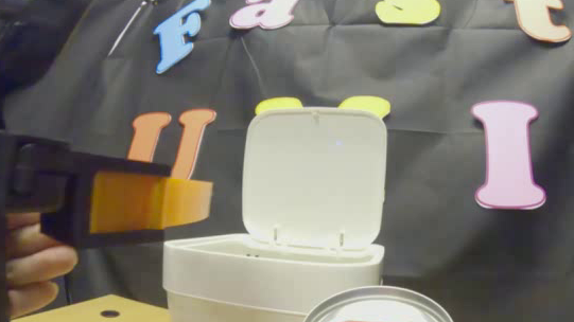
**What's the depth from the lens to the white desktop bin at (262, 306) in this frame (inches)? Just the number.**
9.4

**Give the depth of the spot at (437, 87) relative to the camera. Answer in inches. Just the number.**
30.8

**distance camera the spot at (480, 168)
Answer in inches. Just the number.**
26.4

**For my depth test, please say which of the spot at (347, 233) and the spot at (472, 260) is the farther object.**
spot at (472, 260)

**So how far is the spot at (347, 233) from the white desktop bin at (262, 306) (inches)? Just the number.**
8.0

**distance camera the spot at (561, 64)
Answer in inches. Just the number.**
25.5

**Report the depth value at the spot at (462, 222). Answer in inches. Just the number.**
25.9

